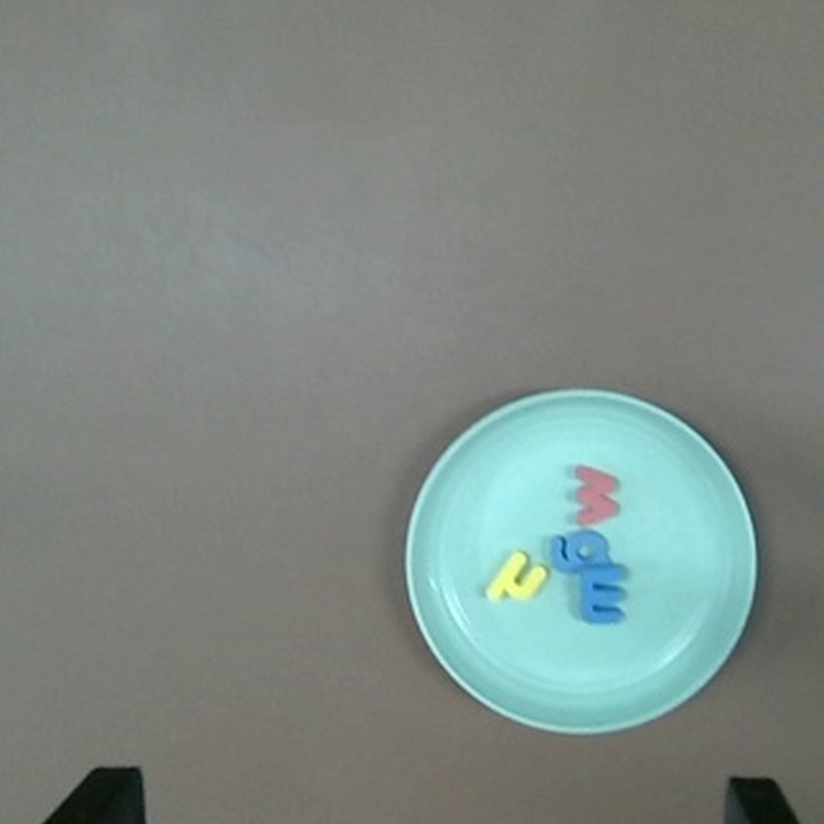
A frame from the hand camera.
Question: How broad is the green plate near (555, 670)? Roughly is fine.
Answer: It's about 20 cm across.

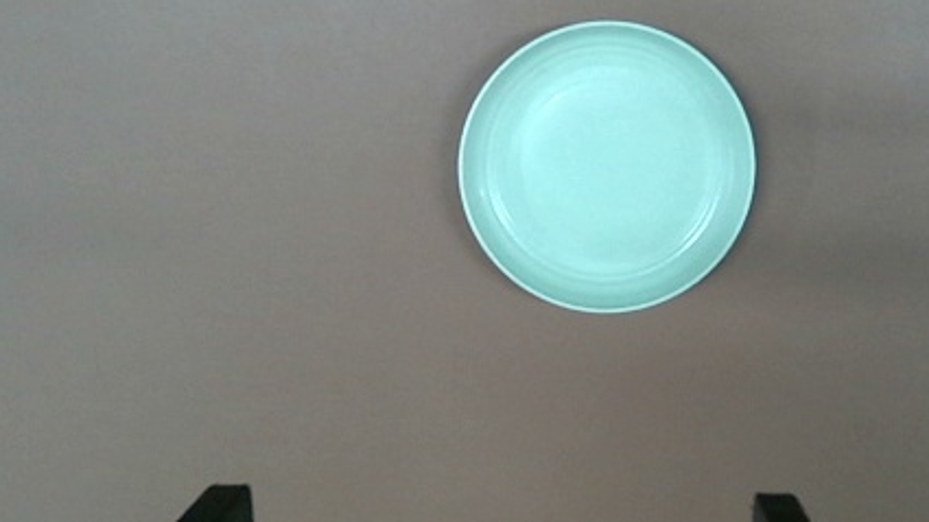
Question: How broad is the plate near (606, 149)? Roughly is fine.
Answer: It's about 20 cm across.

